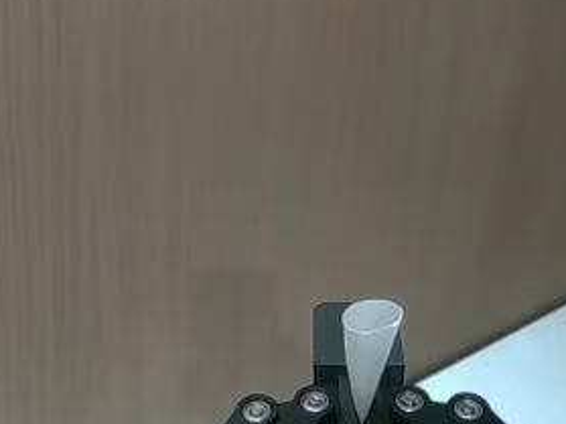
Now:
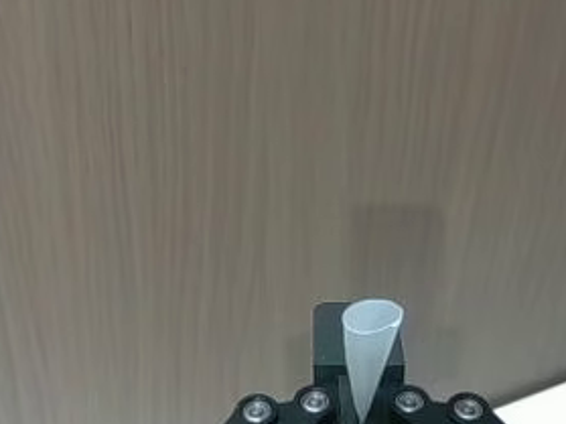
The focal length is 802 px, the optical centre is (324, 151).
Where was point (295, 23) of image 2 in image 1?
[114, 125]
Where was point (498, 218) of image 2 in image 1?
[297, 269]
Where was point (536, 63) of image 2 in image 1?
[315, 142]
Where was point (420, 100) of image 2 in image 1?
[223, 178]
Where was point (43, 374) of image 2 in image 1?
out of view
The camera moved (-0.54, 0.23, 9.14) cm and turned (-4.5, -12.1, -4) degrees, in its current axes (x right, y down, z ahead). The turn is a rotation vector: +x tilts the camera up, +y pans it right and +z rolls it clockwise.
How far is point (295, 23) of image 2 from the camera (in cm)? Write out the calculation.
Same point in image 1: (114, 125)
Lens distortion: small
Without the rotation = (114, 125) rotated by (4.5, 12.1, 4) degrees = (292, 55)
Shift in y = 55 − 23 = 32 px
Pixels from centre = 55 − 151 = -96 px
Depth = (focal length × move down − pixels from centre × move ahead) ÷ shift = (802 × 0.23 − (-96) × 9.14) ÷ 32 = (184.46 − (-877.44)) ÷ 32 = 1061.9 ÷ 32 = 33.2 cm
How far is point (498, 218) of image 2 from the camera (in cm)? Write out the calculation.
Same point in image 1: (297, 269)
Lens distortion: small
Without the rotation = (297, 269) rotated by (4.5, 12.1, 4) degrees = (461, 210)
Shift in x = 461 − 498 = -37 px
Pixels from centre = 461 − 324 = 137 px
Depth = (focal length × move right − pixels from centre × move ahead) ÷ shift = (802 × (-0.54) − 137 × 9.14) ÷ (-37) = (-433.08 − 1252.18) ÷ (-37) = -1685.26 ÷ (-37) = 45.5 cm
